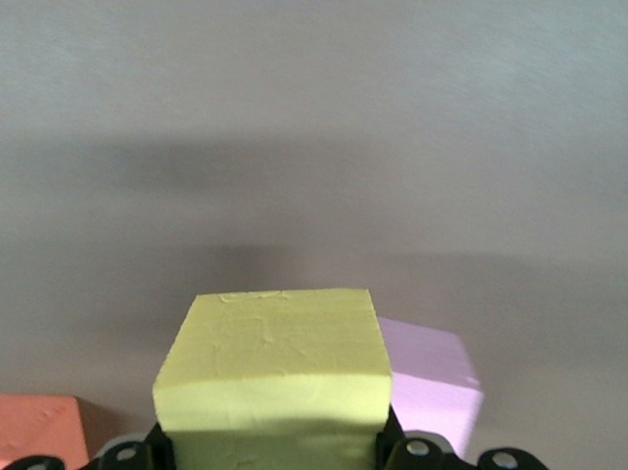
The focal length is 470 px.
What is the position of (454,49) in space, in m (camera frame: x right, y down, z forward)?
(0.074, -0.097, 0.242)

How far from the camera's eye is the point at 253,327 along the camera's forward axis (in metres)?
0.135

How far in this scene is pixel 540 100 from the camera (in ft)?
0.802

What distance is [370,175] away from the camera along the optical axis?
263mm

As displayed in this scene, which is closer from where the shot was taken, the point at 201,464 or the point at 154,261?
the point at 201,464

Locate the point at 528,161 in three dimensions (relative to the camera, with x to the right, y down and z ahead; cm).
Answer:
(11.8, -4.0, 25.3)

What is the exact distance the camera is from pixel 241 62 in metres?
0.254

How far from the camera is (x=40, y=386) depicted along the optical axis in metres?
0.324

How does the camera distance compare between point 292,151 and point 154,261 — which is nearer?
point 292,151

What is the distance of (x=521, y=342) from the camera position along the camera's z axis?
0.280 m

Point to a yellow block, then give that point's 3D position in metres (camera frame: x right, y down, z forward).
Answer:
(273, 404), at (-0.010, 0.042, 0.114)

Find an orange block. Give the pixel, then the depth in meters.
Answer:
(1, 452), 0.262 meters

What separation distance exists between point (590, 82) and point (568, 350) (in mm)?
155

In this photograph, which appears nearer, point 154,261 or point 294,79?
point 294,79

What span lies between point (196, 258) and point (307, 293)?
0.149 metres

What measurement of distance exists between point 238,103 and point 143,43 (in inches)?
2.45

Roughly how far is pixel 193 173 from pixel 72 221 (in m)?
0.086

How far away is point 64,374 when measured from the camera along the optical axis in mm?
319

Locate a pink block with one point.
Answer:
(436, 384)

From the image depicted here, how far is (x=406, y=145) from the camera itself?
0.257 m
